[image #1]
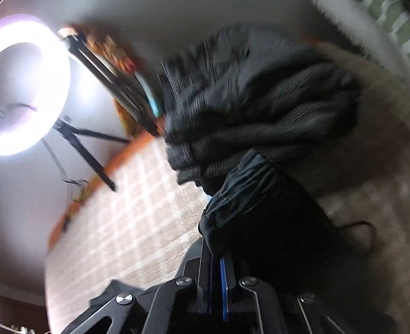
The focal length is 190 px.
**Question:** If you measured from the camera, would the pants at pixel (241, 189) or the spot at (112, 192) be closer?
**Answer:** Should be the pants at pixel (241, 189).

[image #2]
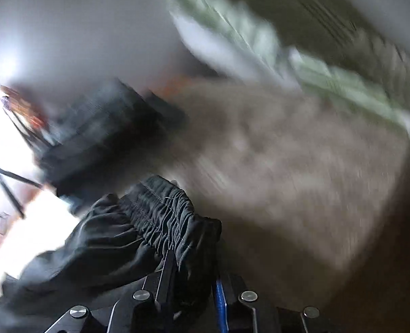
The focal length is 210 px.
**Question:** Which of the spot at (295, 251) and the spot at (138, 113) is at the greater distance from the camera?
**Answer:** That would be the spot at (138, 113).

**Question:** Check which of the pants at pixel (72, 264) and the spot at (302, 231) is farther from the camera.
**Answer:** The spot at (302, 231) lies farther out.

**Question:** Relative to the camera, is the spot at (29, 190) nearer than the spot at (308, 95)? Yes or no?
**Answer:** no

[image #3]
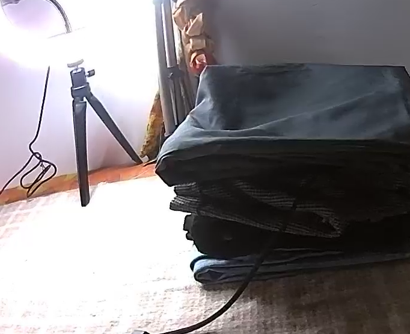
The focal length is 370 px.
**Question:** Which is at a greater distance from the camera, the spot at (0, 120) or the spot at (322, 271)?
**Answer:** The spot at (0, 120) is further away.

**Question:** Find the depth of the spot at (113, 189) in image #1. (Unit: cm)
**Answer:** Somewhere near 39.8 cm.

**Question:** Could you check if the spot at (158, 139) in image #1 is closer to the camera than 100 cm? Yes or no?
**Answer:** yes

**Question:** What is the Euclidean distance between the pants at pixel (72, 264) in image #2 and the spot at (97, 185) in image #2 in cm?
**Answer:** Around 19.3 cm, point to point.

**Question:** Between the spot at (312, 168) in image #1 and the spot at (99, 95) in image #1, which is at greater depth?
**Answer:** The spot at (99, 95) in image #1.

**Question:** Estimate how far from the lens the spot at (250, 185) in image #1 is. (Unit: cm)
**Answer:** It's about 9.6 cm away.

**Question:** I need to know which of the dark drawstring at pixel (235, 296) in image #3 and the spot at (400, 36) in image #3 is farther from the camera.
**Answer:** The spot at (400, 36) in image #3 sits farther back.

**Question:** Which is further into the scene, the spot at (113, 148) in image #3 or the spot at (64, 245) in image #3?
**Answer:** My answer is the spot at (113, 148) in image #3.

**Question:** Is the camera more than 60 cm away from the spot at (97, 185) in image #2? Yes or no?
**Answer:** no

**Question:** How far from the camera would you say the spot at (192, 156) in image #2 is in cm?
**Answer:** Somewhere near 29.8 cm.

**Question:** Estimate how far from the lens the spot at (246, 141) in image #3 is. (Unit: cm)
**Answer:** About 28.5 cm.

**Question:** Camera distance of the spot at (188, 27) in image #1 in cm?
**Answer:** Roughly 35.1 cm.

